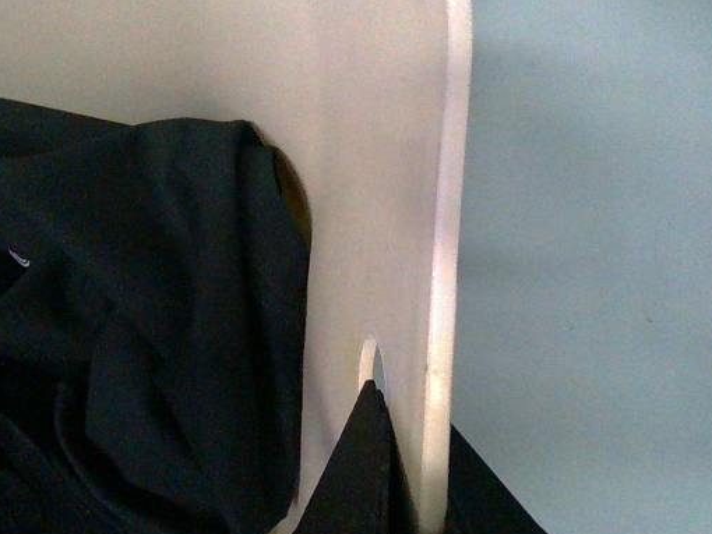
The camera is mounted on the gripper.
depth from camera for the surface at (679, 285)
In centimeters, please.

Approx. 32.9 cm

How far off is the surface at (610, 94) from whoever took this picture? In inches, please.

Approx. 12.7 in

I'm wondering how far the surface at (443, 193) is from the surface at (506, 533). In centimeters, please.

Approx. 4.1 cm

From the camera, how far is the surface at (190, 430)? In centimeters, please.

Approx. 18.3 cm

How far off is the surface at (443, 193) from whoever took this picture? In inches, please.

Approx. 2.8 in

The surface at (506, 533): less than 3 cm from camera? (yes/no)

No

